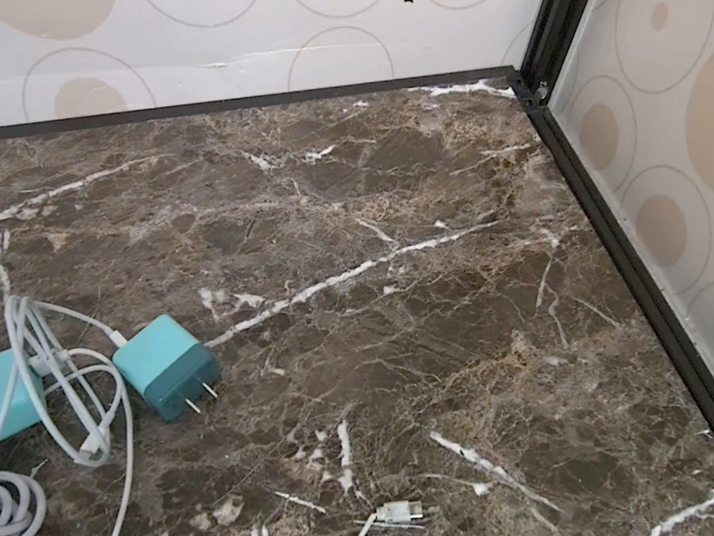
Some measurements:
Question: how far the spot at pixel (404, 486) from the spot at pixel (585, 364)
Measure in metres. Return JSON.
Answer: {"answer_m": 0.148}

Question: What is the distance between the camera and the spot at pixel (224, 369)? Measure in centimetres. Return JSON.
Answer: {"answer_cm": 33.3}

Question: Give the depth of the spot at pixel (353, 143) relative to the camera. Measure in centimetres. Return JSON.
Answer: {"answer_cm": 45.4}

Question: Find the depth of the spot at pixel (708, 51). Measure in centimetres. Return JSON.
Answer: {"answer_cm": 37.6}

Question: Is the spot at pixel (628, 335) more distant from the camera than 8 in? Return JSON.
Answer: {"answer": true}

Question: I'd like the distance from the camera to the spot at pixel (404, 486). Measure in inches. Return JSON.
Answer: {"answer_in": 11.6}

